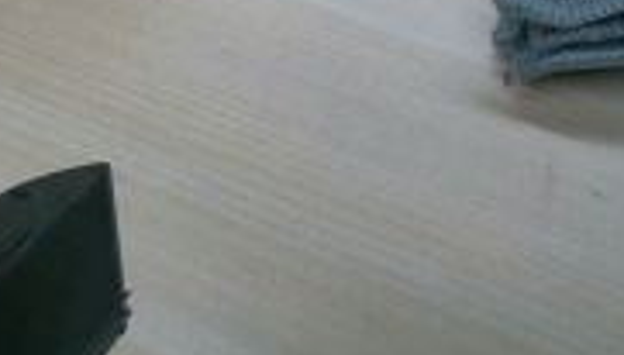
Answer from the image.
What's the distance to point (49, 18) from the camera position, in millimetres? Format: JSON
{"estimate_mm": 183}
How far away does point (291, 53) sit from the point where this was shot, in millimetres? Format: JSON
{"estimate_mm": 168}
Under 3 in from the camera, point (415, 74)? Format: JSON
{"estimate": false}
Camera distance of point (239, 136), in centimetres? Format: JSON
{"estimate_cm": 16.3}
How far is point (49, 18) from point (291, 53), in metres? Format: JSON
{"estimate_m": 0.060}
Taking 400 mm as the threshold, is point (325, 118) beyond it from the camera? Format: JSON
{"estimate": false}
